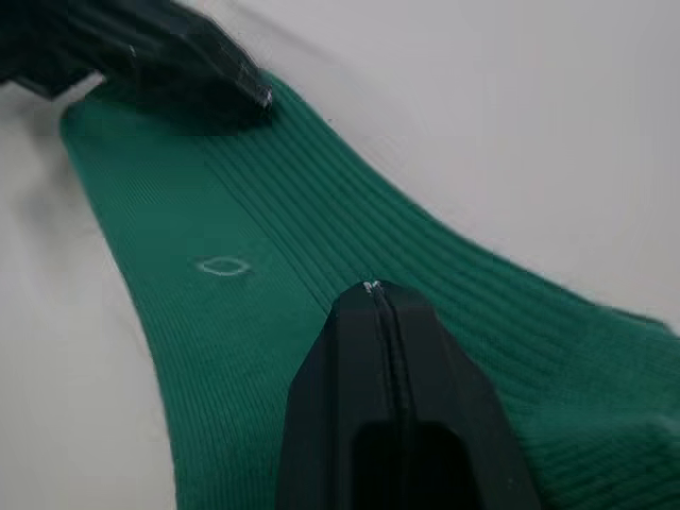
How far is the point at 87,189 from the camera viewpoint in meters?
0.134

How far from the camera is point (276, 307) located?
0.329 feet

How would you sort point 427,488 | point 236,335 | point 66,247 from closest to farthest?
point 427,488 < point 236,335 < point 66,247

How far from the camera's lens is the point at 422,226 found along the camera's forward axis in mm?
106

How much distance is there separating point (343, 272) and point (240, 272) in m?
0.027

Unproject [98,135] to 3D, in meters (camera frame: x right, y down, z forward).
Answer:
(-0.085, -0.042, 0.145)

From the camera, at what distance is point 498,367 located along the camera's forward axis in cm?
8.2

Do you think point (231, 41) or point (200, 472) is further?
point (231, 41)

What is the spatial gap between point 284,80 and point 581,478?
0.149m

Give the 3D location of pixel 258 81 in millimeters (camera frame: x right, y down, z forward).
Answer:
(-24, -51, 123)

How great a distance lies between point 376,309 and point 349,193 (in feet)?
0.155

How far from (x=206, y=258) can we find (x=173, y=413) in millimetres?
41

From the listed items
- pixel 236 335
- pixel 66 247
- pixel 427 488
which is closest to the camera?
pixel 427 488

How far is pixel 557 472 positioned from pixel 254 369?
0.192 feet

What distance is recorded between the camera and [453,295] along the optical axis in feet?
0.302

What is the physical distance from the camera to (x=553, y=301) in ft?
0.285

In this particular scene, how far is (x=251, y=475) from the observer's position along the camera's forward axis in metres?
0.074

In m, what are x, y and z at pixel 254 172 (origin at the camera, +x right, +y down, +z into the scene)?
(-0.026, -0.024, 0.126)

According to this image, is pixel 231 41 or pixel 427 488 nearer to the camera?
pixel 427 488

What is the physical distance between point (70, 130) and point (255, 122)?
0.073 m

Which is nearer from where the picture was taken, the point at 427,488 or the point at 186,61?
the point at 427,488

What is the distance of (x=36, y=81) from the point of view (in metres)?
0.133

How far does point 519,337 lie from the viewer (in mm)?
83
